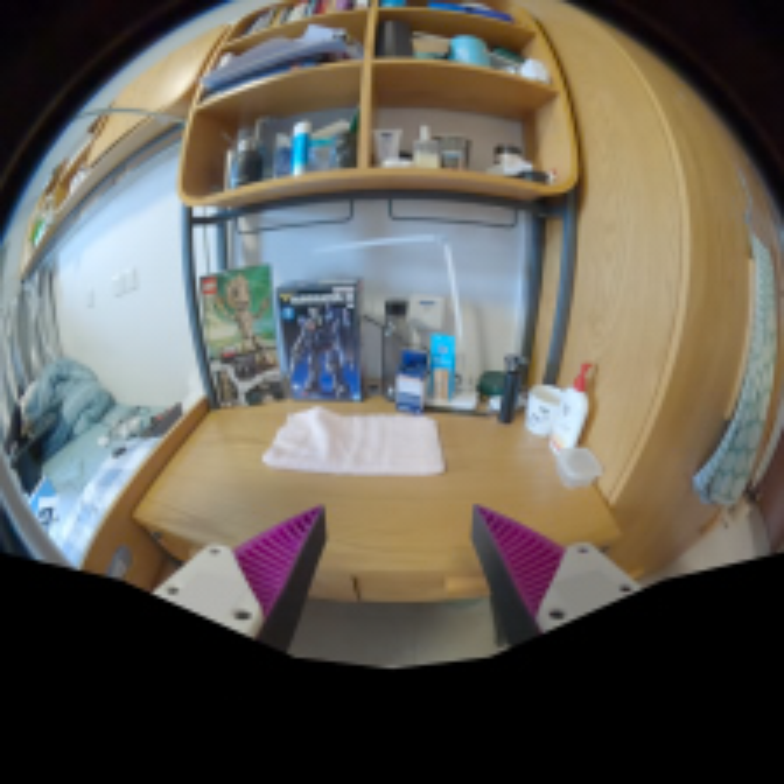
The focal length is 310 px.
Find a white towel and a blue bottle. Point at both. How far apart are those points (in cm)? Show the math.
White towel: at (355, 442), depth ≈ 62.4 cm
Blue bottle: at (442, 365), depth ≈ 71.7 cm
Offset across the image ≈ 25.7 cm
Depth offset = 71.7 - 62.4 = 9.3 cm
Total distance = sqrt(offset across the image^2 + depth offset^2) = sqrt(25.7^2 + 9.3^2) = 27.3 cm
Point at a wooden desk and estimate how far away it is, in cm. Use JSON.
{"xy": [334, 526], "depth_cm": 44.6}
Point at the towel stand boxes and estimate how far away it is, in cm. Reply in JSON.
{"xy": [316, 337], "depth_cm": 70.8}
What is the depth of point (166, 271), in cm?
79.5
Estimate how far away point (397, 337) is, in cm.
72.3
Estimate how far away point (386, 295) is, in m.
0.834
